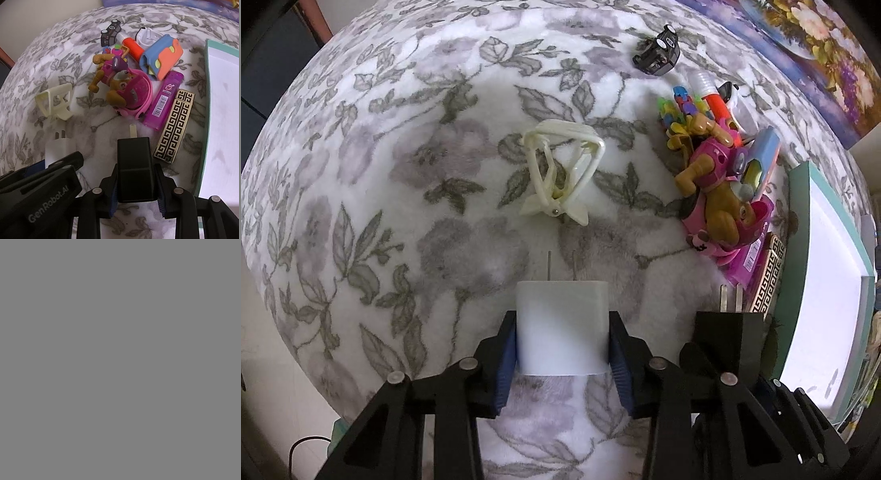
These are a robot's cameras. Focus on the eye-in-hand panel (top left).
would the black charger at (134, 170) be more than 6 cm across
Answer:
no
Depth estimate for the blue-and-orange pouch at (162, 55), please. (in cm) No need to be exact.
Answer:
13
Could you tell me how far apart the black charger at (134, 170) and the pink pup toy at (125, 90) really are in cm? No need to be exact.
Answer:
7
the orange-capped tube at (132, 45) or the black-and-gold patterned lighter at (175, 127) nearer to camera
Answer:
black-and-gold patterned lighter
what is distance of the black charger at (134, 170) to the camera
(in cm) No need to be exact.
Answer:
9
